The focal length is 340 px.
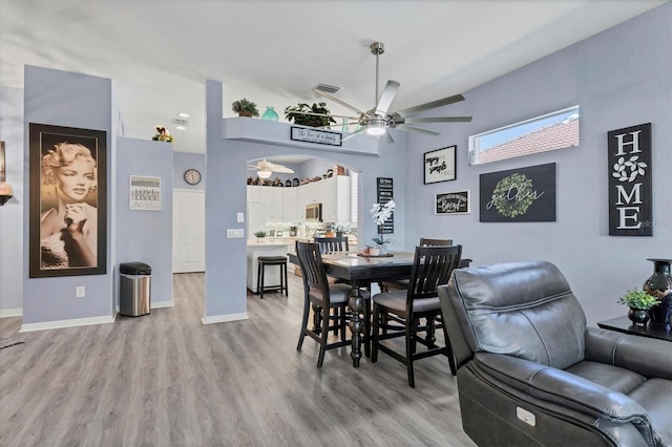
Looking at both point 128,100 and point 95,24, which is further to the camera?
point 128,100

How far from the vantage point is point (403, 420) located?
6.91 feet

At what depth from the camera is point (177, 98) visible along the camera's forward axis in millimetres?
4684

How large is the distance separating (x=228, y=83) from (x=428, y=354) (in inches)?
147

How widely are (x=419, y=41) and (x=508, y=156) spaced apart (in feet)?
5.29

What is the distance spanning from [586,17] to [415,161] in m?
2.65

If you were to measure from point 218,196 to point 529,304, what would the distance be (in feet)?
11.5

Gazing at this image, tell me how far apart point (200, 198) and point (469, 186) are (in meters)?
6.33

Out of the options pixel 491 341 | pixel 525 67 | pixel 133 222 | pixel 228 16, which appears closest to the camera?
pixel 491 341

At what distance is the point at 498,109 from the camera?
3.94 metres

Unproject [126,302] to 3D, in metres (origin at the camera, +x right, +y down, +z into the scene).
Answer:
(-2.69, 1.02, 4.36)

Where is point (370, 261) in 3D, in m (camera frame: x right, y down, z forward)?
(0.29, 0.33, 2.93)

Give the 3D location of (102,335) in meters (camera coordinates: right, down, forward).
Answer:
(-2.50, 1.20, 3.64)

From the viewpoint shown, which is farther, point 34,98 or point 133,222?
point 133,222

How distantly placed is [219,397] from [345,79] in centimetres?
348

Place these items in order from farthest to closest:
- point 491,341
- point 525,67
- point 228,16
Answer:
point 525,67, point 228,16, point 491,341

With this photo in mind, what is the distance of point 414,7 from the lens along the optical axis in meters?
2.72

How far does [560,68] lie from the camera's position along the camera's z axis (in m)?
3.31

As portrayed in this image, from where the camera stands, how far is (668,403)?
1.41m

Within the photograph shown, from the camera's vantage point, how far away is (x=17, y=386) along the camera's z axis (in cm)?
248

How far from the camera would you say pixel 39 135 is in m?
3.77

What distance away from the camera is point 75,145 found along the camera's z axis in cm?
392

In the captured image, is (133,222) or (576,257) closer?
(576,257)
